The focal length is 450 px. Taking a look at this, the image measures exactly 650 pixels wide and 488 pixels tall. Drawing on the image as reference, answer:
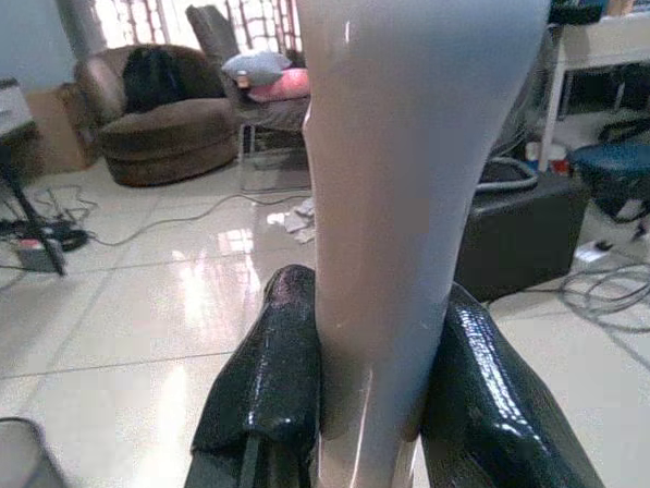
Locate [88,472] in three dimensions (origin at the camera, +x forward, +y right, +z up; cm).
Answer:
(88.9, -47.7, -46.1)

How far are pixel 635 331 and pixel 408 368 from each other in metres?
1.264

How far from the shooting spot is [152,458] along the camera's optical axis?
2.955 feet

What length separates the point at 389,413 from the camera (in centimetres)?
7.3

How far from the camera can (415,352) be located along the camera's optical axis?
0.066 meters

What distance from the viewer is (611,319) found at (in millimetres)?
1113

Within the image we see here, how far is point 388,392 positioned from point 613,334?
1.233 meters

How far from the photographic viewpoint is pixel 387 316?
0.061m

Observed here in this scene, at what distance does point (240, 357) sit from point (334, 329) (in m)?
0.015

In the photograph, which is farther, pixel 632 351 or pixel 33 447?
pixel 632 351

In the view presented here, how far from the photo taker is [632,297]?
1.173 m

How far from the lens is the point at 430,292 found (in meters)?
0.061

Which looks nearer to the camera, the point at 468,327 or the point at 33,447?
the point at 468,327

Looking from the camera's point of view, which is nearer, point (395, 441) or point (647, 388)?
point (395, 441)

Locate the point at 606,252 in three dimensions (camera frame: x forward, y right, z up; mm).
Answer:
(1331, 853, -25)

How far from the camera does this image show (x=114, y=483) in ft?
2.833

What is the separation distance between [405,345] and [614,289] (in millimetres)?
1394
